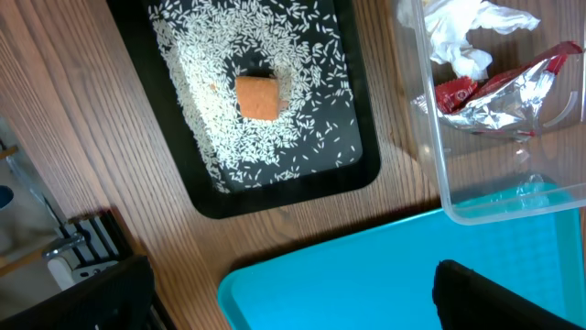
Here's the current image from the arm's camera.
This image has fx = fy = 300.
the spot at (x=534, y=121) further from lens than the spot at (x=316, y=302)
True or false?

False

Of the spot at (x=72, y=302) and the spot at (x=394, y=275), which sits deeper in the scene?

The spot at (x=394, y=275)

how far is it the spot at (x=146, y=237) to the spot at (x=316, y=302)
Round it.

9 inches

